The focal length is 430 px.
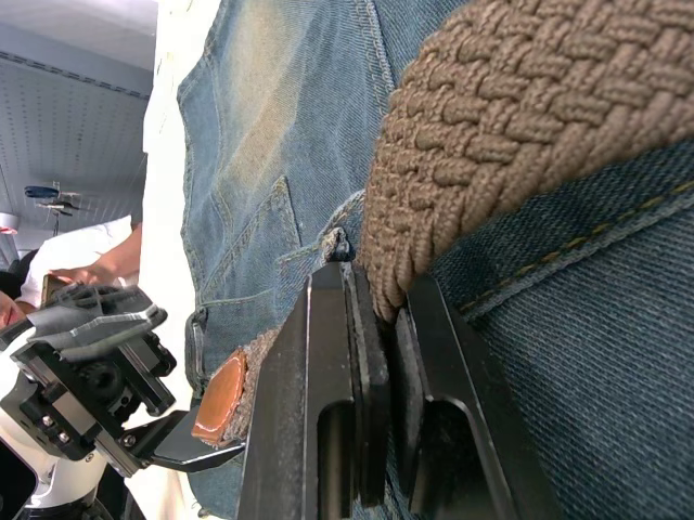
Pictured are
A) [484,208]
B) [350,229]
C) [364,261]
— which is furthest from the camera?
[350,229]

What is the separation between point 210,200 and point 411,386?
292mm

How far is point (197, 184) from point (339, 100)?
24.7 centimetres

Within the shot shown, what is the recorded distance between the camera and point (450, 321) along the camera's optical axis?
0.222ft

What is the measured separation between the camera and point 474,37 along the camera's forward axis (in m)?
0.07

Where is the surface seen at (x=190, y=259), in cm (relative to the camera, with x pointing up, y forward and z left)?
(-0.3, 37.1, 13.6)

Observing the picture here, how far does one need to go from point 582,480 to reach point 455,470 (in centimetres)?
3.3

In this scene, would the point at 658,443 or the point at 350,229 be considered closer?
the point at 658,443

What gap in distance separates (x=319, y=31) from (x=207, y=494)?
258 mm

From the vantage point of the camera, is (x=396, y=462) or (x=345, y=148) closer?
(x=396, y=462)

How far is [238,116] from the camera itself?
0.29 meters

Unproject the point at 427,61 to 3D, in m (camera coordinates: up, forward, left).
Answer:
(0.033, 0.071, -0.014)

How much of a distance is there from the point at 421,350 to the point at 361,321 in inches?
0.43

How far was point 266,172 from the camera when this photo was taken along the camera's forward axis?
231 mm

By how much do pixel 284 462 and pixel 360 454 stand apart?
0.01 metres

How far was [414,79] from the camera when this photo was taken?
0.240 ft

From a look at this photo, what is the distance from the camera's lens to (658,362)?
70mm

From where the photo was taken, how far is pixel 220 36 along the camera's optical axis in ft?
1.17

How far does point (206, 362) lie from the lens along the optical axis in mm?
274

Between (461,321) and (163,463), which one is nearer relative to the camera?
(461,321)

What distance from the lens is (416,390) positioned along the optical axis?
2.37 inches

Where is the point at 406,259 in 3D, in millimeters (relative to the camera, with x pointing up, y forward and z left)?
(-1, 69, -10)

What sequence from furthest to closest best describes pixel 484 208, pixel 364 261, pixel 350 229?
1. pixel 350 229
2. pixel 364 261
3. pixel 484 208
